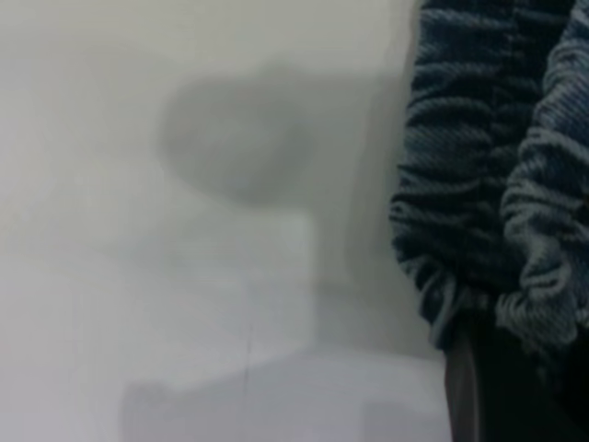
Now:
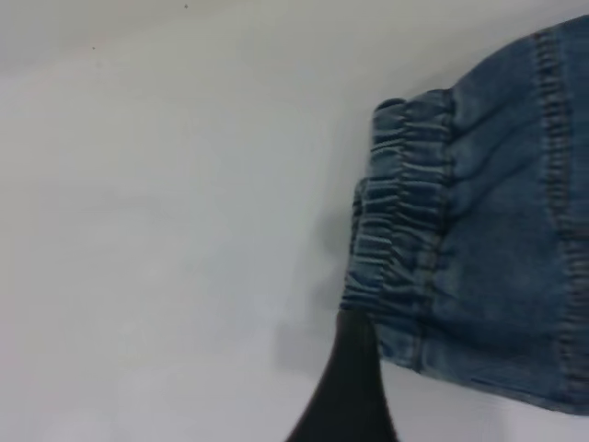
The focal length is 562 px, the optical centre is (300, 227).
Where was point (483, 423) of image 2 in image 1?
out of view
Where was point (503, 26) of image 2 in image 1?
out of view
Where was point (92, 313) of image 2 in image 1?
out of view
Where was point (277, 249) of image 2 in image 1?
out of view
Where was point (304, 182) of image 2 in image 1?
out of view
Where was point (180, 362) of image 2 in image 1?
out of view
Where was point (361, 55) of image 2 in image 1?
out of view
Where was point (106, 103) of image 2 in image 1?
out of view
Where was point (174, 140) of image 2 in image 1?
out of view
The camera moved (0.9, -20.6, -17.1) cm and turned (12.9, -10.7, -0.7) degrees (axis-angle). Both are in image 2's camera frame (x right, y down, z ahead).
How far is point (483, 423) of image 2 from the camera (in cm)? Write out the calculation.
Same point in image 1: out of view, so can't triangulate
Depth: about 30.8 cm
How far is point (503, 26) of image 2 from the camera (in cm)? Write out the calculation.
Same point in image 1: out of view, so can't triangulate
Depth: about 32.1 cm
